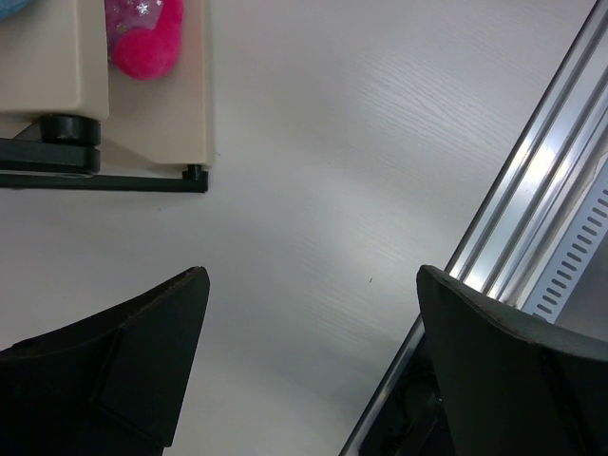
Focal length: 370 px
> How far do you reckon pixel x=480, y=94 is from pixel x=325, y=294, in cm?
27 centimetres.
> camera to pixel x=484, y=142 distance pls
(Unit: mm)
395 millimetres.
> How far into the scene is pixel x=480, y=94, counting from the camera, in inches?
15 inches.
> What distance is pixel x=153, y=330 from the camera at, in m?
0.10 metres.
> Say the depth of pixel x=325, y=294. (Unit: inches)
16 inches.
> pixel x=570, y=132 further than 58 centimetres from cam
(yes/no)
No.
